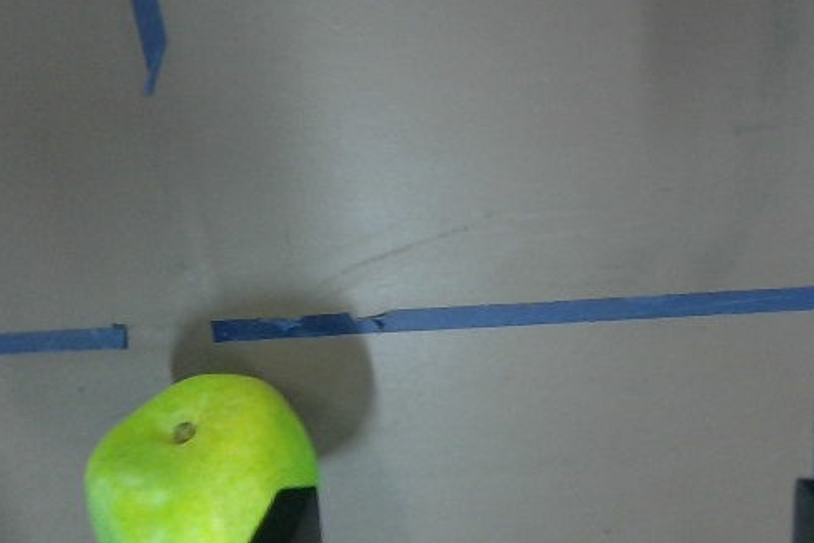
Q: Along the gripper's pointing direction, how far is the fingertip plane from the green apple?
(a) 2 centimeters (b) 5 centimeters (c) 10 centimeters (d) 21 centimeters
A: c
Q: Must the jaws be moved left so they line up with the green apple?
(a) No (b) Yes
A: b
